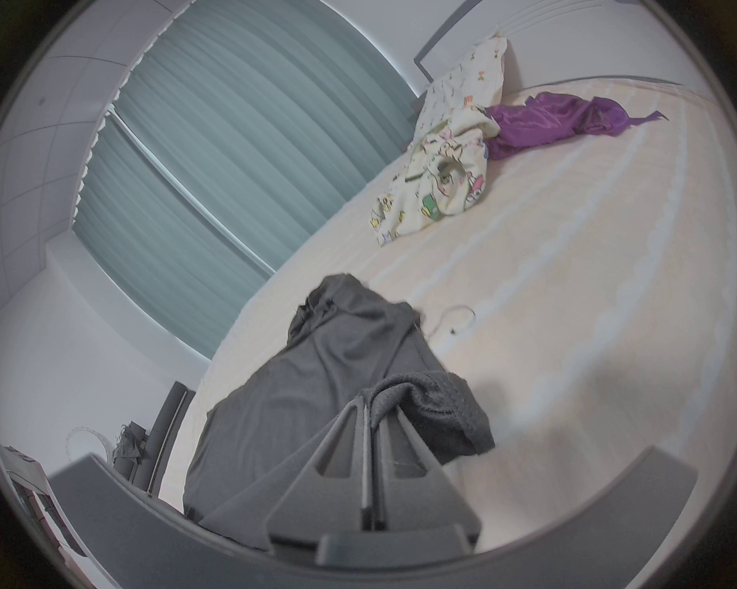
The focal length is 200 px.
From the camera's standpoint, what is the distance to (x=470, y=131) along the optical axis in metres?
0.221

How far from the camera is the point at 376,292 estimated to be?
0.901ft

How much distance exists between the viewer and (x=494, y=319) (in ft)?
0.456

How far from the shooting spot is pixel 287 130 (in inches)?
44.07

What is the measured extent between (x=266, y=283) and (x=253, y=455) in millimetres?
1234

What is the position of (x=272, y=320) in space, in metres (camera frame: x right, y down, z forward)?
(-0.279, 0.077, 0.554)

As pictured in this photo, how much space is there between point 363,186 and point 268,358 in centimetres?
141.9

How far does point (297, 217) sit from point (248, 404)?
4.735 feet

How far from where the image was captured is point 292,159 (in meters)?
1.235

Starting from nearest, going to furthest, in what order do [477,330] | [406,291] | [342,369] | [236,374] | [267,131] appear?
[477,330] < [342,369] < [406,291] < [236,374] < [267,131]

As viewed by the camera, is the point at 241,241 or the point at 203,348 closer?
the point at 241,241

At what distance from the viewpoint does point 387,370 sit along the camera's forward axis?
175 mm

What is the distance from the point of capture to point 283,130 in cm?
111.3

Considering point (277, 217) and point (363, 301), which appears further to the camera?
point (277, 217)

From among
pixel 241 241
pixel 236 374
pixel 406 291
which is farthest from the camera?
pixel 241 241

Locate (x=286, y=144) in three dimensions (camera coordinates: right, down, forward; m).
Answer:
(-0.583, -1.065, 1.172)

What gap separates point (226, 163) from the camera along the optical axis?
1.139m

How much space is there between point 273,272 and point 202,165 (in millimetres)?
1061

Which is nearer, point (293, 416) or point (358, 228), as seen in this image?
point (293, 416)

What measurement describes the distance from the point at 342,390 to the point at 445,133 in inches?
14.01

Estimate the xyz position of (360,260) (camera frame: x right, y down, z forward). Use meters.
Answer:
(-0.016, -0.066, 0.391)

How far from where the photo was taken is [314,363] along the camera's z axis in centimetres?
25.4

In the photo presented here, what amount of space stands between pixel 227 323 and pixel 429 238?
2256 mm
